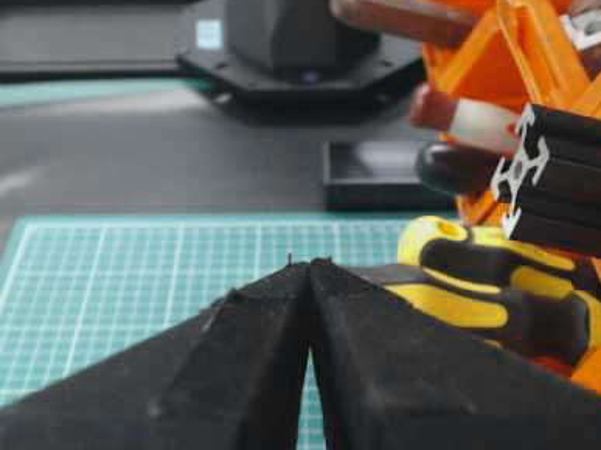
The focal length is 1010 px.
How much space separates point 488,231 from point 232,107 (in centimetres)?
42.7

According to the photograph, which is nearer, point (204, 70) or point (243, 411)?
point (243, 411)

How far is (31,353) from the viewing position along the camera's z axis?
1.716 ft

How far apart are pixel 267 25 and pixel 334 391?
1.959ft

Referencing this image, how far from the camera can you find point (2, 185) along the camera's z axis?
2.119 ft

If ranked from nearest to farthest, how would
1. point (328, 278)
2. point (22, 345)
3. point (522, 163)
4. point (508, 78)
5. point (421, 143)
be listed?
point (328, 278) < point (522, 163) < point (508, 78) < point (22, 345) < point (421, 143)

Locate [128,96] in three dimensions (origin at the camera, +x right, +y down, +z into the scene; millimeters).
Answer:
(-125, -93, 736)

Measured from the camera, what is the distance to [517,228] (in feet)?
0.584

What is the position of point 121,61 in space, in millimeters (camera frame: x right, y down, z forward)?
(-135, -124, 768)

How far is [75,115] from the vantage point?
71.4 cm

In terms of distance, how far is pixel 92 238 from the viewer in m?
0.603

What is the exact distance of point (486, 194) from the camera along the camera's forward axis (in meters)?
0.373

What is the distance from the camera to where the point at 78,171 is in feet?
2.163

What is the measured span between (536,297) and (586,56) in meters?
0.079

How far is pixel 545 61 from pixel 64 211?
0.417 meters

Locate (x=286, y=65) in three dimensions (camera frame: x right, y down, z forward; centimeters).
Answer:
(-1.0, -11.3, 71.7)

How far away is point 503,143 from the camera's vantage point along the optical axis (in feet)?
1.307

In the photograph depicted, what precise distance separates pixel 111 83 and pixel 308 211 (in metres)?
0.215

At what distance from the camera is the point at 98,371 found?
9.5 centimetres

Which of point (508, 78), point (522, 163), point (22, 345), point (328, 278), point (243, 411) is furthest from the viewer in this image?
point (22, 345)

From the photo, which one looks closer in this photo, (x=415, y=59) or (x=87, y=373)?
(x=87, y=373)

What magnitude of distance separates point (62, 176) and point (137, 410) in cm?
59.0
